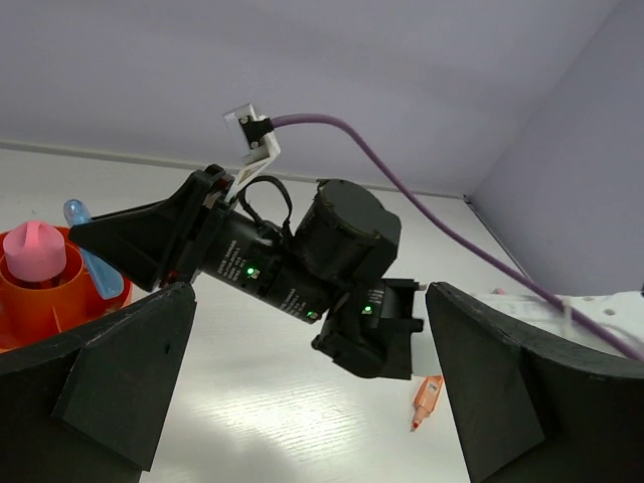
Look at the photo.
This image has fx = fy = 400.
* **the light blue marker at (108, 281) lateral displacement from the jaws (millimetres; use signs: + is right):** -171
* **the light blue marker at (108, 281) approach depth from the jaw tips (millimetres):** 99
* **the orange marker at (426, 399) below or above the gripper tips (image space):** below
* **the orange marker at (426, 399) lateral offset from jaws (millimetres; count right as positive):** 142
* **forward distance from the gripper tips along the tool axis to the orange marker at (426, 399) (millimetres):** 90
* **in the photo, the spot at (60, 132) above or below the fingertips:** above
